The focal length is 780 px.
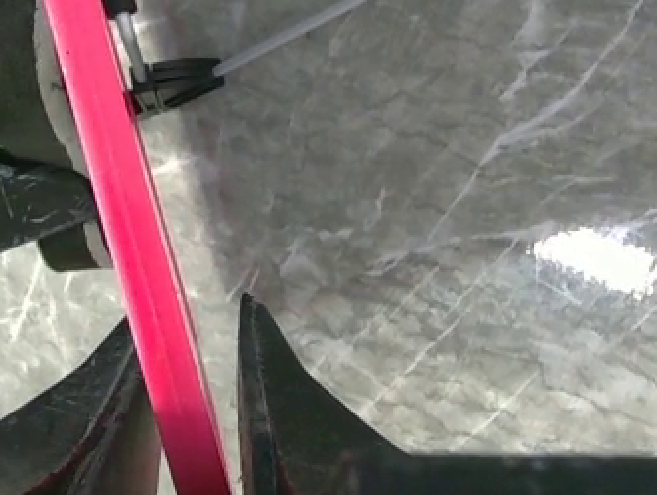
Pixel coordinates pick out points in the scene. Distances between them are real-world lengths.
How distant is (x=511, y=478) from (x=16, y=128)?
0.397 ft

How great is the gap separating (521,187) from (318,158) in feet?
0.288

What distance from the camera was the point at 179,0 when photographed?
1.166 ft

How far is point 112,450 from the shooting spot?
3.13 inches

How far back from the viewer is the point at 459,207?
0.962ft

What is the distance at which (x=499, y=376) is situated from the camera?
0.299 meters

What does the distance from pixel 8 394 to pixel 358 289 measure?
339mm

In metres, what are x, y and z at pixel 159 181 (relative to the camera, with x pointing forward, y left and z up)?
(0.393, 0.087, 0.034)

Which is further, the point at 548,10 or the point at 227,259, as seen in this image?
the point at 227,259

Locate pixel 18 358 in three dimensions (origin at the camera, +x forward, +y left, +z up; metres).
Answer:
(0.525, 0.216, -0.078)

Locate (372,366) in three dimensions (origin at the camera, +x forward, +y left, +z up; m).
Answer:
(0.334, -0.017, -0.050)

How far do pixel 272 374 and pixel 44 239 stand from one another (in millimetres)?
84

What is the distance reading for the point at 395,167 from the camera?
30.6 cm

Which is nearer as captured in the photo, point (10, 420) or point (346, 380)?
point (10, 420)

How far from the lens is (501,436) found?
30.4cm

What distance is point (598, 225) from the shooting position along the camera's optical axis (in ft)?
0.867

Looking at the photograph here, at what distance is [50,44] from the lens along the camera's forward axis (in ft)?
0.402

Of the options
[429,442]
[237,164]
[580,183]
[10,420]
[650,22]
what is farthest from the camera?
[237,164]

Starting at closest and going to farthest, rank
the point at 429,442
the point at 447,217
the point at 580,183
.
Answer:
the point at 580,183 → the point at 447,217 → the point at 429,442

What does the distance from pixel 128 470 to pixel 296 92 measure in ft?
0.832

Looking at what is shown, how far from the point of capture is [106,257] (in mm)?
169

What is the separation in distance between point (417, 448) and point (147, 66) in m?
0.214
